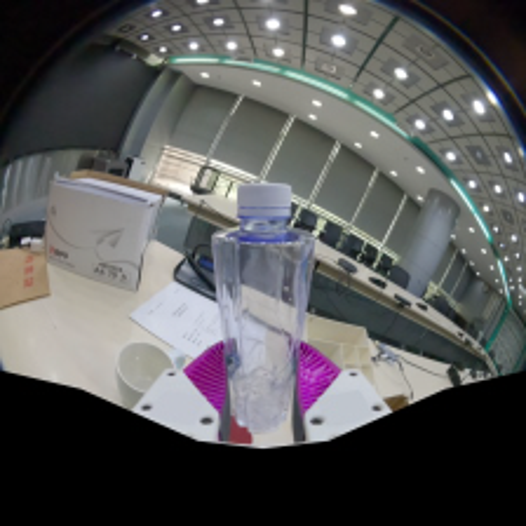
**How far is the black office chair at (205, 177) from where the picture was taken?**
4496 mm.

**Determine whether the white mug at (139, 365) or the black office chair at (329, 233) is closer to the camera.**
The white mug.

